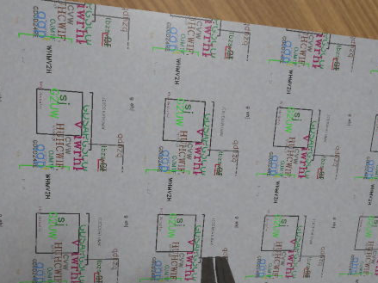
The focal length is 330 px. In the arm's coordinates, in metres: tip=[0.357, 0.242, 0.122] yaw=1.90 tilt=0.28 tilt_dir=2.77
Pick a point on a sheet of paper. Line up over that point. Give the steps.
Sheet of paper: pixel (161, 177)
Spot straight below the gripper: (182, 206)
Error right in the picture ~ -0.011 m
Error up in the picture ~ 0.017 m
Picture right, in the arm's axes = (cos(yaw), sin(yaw)) = (cos(1.90), sin(1.90)) = (-0.323, 0.946)
Picture up, in the arm's axes = (-sin(yaw), cos(yaw)) = (-0.946, -0.323)
Move = error right * picture right + error up * picture up = -0.011 * (-0.323, 0.946) + 0.017 * (-0.946, -0.323) = (-0.013, -0.016) m
New position = tip + move = (0.357, 0.242) + (-0.013, -0.016) = (0.344, 0.226) m
Length of the move = sqrt((-0.013)**2 + (-0.016)**2) = 0.021 m
Already lined up (within 0.02 m)? 0.021 >= 0.02, so no
